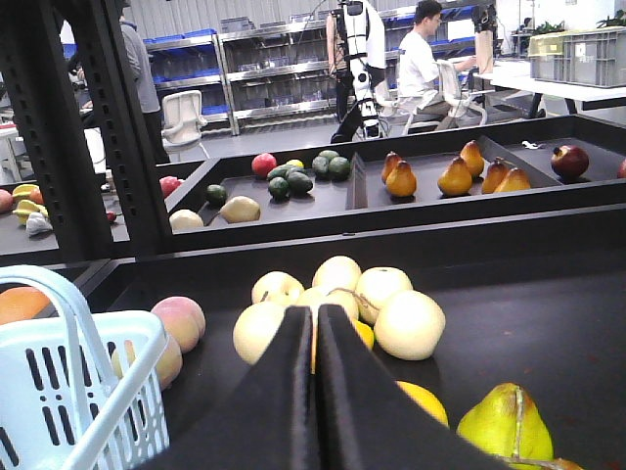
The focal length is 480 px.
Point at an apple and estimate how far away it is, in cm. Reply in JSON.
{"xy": [570, 161], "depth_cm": 109.7}
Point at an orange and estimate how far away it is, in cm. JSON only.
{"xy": [22, 303], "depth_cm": 71.0}
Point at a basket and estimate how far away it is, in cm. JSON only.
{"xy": [68, 361], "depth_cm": 32.6}
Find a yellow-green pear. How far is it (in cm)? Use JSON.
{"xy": [505, 426], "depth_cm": 38.3}
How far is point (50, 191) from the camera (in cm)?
83.0
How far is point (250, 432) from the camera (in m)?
0.07
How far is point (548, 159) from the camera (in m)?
1.32
